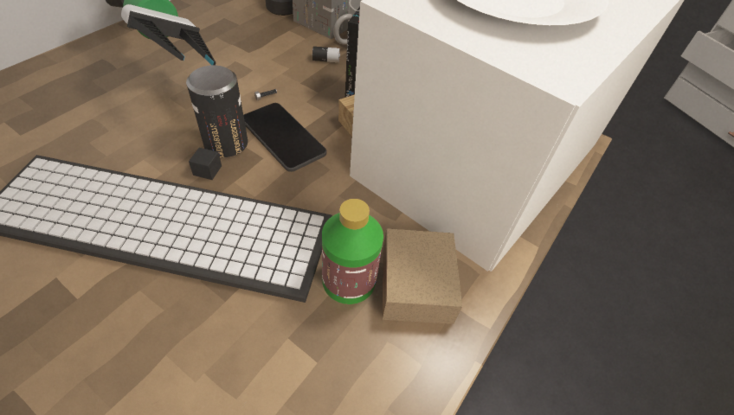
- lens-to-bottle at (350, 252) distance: 46 centimetres
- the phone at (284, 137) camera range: 71 centimetres
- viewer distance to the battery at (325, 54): 84 centimetres
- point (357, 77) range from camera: 54 centimetres
